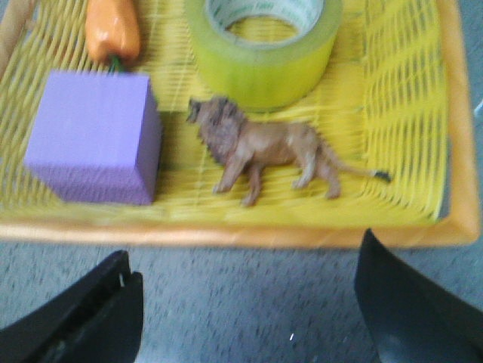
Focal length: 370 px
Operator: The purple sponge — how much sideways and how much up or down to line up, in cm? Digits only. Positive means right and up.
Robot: (-8.4, +1.3)
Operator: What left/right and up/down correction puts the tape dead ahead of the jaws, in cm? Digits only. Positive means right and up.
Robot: (+1.4, +4.4)
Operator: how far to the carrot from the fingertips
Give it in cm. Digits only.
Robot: 22.8
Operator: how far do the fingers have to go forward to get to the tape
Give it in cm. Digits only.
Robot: 16.1
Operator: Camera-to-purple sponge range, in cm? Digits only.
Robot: 20.8
